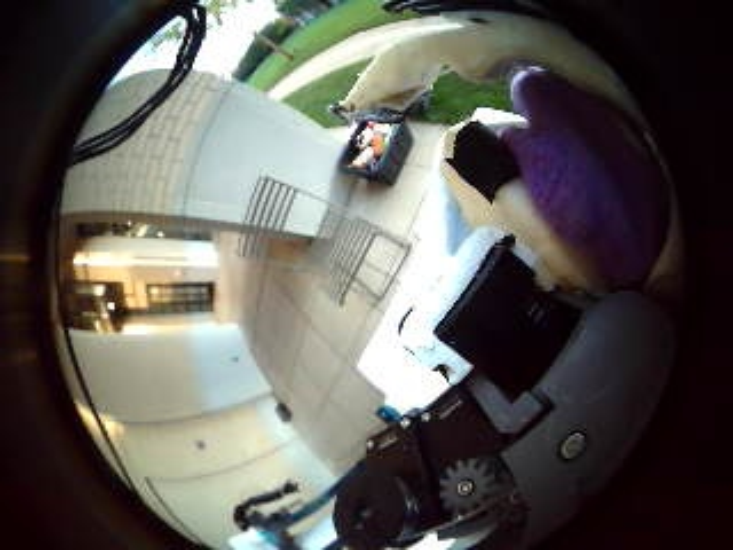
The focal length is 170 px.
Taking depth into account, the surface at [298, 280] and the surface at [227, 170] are 1.36 metres apart.
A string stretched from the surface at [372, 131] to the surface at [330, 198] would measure 0.58 metres.
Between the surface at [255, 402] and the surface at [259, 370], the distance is 0.68 metres.
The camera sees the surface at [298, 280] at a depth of 1.89 metres.
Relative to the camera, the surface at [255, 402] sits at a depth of 2.15 metres.
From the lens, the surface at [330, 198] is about 1.29 metres away.
